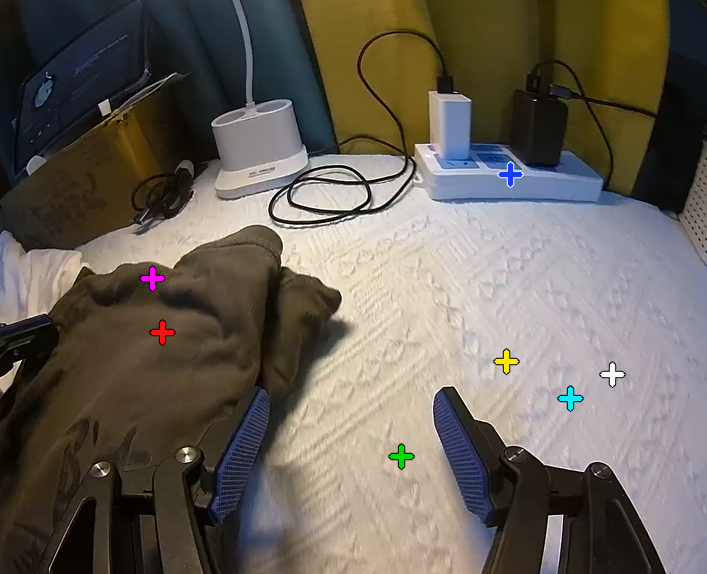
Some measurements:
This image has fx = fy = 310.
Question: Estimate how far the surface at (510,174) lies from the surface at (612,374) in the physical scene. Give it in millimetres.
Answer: 175 millimeters

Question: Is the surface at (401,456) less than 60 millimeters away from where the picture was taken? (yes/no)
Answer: no

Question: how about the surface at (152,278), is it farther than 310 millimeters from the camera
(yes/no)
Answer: no

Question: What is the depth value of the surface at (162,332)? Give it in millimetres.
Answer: 142 millimeters

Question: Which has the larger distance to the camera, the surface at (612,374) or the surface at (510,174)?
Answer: the surface at (510,174)

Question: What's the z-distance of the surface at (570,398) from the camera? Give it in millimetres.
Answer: 122 millimeters

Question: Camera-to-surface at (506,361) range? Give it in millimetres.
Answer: 143 millimeters

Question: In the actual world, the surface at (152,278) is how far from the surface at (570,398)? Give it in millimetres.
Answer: 265 millimeters

